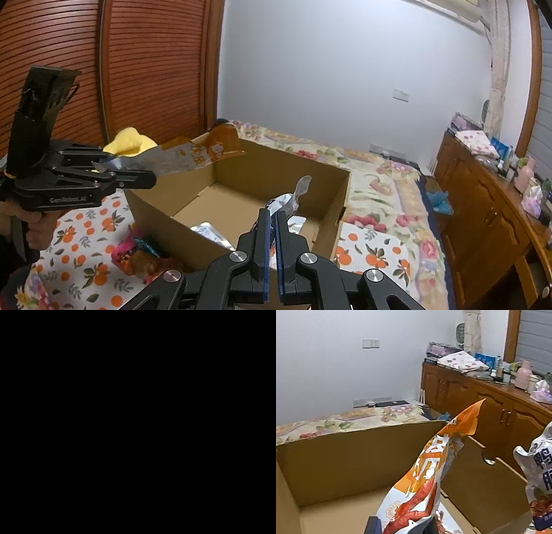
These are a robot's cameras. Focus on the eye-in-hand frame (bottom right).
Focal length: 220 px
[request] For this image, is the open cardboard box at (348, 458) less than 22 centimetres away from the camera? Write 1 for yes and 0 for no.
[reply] 0
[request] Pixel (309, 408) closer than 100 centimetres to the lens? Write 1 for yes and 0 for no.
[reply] 0
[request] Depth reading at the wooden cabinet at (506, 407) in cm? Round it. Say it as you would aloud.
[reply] One hundred fifty-one centimetres
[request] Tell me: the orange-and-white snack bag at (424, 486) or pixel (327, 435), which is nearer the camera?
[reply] The orange-and-white snack bag at (424, 486)
